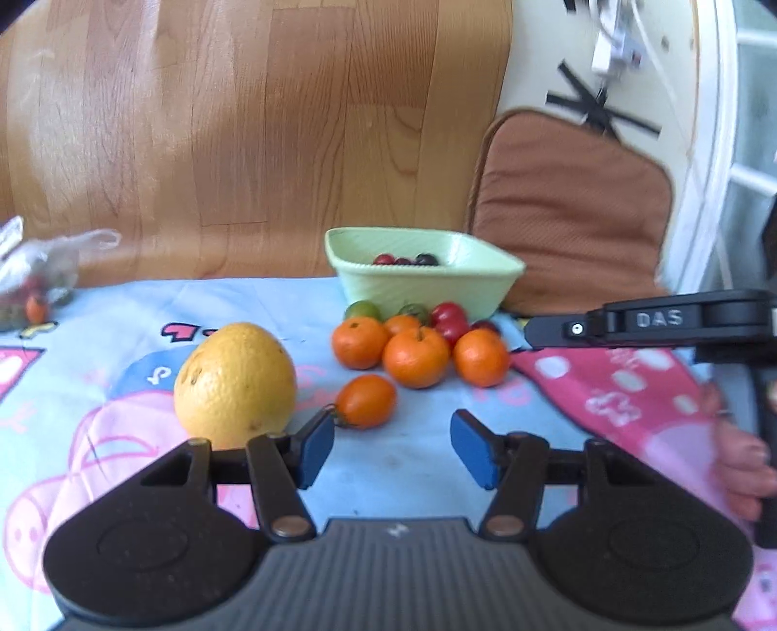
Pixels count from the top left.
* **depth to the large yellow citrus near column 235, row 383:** 5.8 inches
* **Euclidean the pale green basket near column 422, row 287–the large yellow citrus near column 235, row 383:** 6.8 inches
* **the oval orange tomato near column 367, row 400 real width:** 1.3 inches
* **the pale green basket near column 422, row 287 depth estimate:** 11.1 inches
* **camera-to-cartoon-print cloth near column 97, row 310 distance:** 10.8 inches
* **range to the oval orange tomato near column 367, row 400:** 7.3 inches
